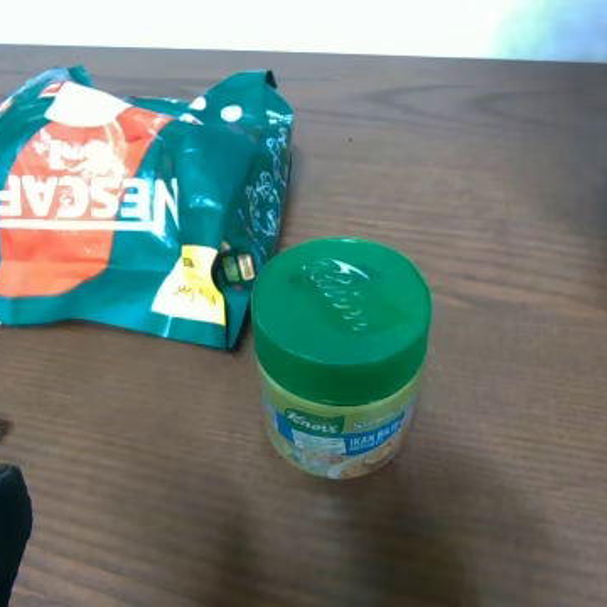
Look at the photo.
<question>Say how far the green-lidded jar at [341, 358] is from the green Nescafe bag at [110, 194]. In m, please.</question>
<answer>0.174 m</answer>
<question>How long is the green-lidded jar, as best you can tell? In m, please.</question>
<answer>0.099 m</answer>
<question>How wide should I open the fingers to get around the green-lidded jar? In m, please.</question>
<answer>0.060 m</answer>
<question>Which lies at the greater depth: the green-lidded jar or the green Nescafe bag?</question>
<answer>the green Nescafe bag</answer>
